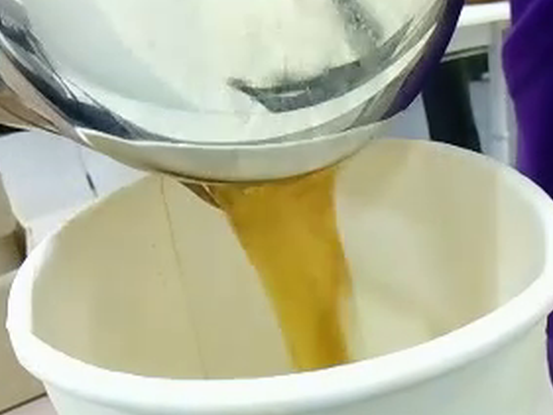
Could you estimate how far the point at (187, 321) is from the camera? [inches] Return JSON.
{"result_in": 5.2}

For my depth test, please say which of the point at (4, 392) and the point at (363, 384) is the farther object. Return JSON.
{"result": "point at (4, 392)"}

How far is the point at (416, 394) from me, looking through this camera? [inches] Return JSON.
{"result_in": 2.6}

